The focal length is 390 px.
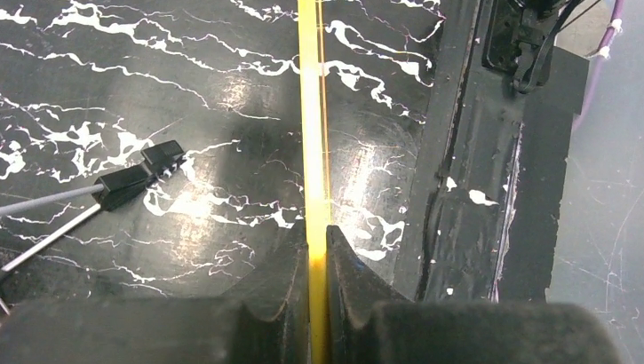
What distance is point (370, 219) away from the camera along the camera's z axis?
1.098ft

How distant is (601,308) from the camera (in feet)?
1.18

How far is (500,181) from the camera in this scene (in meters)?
0.36

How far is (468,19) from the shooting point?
0.39 meters

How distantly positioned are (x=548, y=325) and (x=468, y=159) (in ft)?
1.16

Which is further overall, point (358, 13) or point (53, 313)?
point (358, 13)

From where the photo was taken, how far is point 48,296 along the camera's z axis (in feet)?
0.92

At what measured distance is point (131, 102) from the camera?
12.41 inches

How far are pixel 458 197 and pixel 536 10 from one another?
210mm

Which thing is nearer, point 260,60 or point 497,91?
point 260,60

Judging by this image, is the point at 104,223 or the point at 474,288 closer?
the point at 104,223

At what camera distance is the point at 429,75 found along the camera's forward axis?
36.8 centimetres

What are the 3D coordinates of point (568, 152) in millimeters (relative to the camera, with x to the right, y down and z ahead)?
(247, -30, 380)

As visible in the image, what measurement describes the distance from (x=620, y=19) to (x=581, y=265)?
27.5cm

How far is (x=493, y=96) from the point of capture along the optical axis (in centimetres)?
37.8

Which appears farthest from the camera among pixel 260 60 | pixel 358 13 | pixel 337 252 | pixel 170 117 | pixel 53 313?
pixel 358 13

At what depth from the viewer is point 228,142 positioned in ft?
1.06

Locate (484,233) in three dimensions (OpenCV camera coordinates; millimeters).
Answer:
(150, 47, 352)

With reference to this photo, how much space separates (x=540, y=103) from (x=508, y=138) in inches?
2.10

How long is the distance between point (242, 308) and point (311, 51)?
0.322ft

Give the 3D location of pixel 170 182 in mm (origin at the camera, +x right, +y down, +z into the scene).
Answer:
(-122, 0, 310)

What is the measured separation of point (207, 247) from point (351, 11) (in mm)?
251

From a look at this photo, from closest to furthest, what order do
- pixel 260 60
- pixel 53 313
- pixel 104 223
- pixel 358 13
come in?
pixel 53 313 < pixel 104 223 < pixel 260 60 < pixel 358 13
